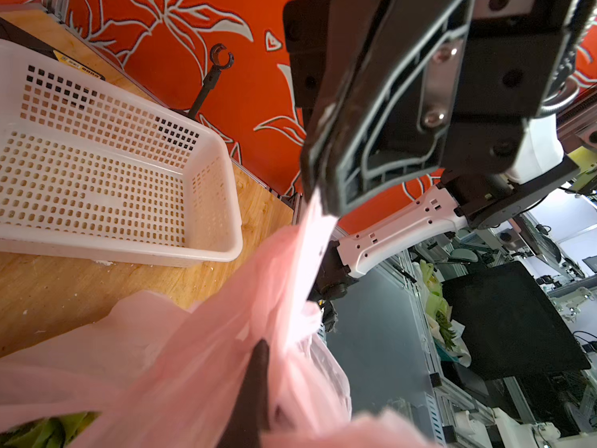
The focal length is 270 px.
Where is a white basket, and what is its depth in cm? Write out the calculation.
Location: (33, 161)
Endpoints: (57, 255), (74, 69)
Apparent size = sqrt((74 - 57)^2 + (255 - 69)^2) = 187 px
Physical size ≈ 25.2 cm
Depth = focal length * physical size / apparent size = 270 * 25.2 / 187 = 36.4 cm
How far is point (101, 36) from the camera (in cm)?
66.2
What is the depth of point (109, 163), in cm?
45.9
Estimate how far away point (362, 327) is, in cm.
65.2
